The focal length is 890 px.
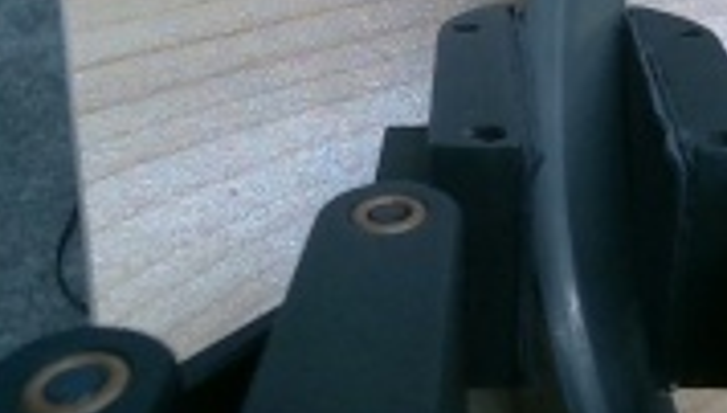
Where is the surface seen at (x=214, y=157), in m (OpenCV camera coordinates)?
(-0.019, -0.007, 0.119)

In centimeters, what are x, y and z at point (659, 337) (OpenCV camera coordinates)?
(2.8, 1.3, 8.3)

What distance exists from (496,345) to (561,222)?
1.4 centimetres

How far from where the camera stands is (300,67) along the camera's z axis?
0.402 feet

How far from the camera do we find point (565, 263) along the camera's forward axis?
0.286 ft

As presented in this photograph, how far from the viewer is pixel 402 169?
8.9 centimetres

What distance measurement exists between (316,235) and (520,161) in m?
0.020

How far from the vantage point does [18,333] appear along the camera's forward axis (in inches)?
29.52

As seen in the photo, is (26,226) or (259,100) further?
(26,226)

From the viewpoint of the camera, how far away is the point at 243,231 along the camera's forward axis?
0.117 m

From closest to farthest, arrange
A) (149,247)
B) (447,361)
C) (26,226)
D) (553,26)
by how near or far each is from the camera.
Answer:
1. (447,361)
2. (553,26)
3. (149,247)
4. (26,226)

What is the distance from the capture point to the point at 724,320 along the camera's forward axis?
8.0 cm

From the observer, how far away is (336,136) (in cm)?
12.0

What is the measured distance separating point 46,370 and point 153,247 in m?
0.050

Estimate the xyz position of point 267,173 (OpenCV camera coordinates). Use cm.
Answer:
(-1.2, -0.4, 11.9)

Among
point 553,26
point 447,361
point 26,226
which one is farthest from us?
point 26,226

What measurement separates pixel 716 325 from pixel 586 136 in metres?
0.024

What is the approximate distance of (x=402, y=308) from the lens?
0.067 m

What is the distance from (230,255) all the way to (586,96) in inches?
1.95

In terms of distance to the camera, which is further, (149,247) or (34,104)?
(34,104)

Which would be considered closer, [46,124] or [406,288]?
[406,288]

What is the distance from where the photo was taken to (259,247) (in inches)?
4.60
